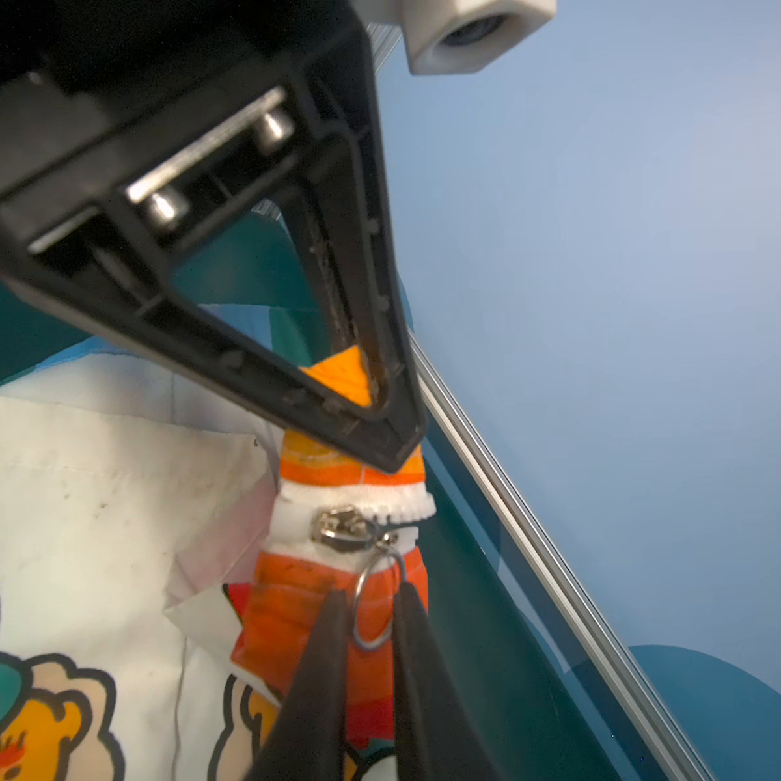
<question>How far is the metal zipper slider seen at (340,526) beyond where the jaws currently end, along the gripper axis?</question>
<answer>0.9 cm.</answer>
